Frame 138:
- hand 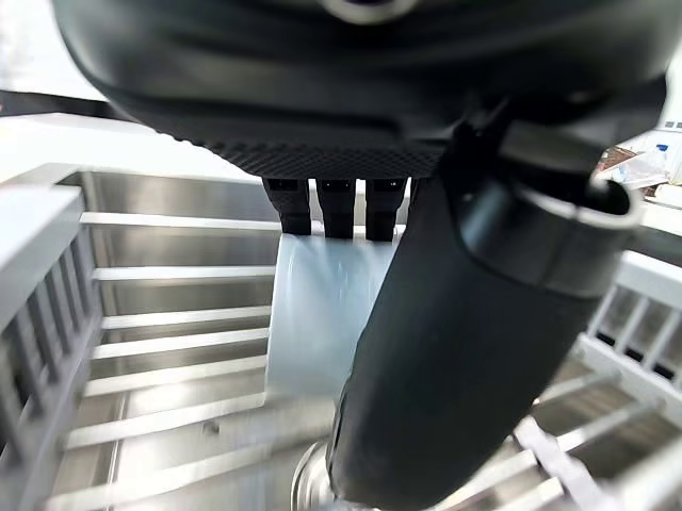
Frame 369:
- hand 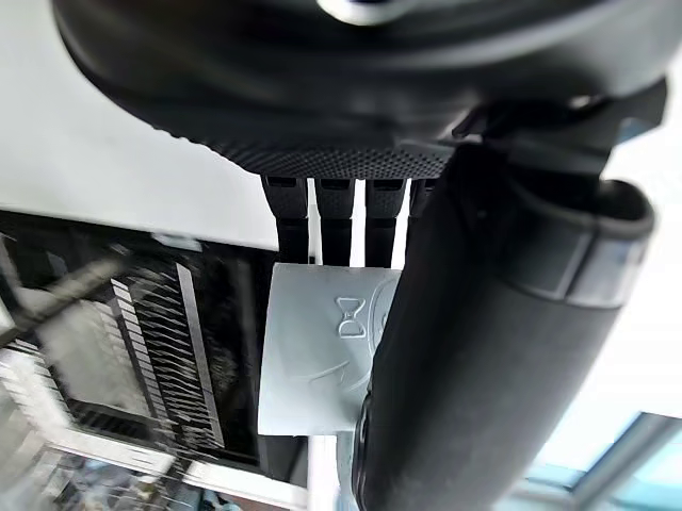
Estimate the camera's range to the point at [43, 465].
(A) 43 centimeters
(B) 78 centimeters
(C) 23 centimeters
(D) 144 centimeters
B
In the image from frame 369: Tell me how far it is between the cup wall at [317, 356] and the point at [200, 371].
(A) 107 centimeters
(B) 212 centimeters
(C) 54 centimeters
C
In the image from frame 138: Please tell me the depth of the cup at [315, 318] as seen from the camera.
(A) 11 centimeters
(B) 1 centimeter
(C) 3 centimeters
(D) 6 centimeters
A
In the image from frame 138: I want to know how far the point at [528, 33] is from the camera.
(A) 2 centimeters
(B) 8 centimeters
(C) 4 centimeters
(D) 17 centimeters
C
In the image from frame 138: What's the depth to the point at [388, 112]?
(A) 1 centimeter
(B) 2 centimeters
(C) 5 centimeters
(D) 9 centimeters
C
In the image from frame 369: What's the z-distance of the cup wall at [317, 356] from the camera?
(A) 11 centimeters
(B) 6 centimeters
A
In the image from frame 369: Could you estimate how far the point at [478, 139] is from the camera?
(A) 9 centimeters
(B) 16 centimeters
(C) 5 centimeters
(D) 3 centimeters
C
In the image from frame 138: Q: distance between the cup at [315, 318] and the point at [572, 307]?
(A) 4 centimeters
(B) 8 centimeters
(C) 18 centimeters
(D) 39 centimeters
B
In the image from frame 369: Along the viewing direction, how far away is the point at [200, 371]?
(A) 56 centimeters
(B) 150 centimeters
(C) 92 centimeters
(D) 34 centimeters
A
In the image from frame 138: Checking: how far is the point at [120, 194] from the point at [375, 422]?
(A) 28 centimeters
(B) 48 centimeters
A
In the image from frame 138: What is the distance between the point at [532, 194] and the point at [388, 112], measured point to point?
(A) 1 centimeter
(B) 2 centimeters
B
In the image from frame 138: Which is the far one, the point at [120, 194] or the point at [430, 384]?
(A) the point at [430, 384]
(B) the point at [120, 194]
B
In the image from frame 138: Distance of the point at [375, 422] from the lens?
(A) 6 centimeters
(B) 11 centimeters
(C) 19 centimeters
A
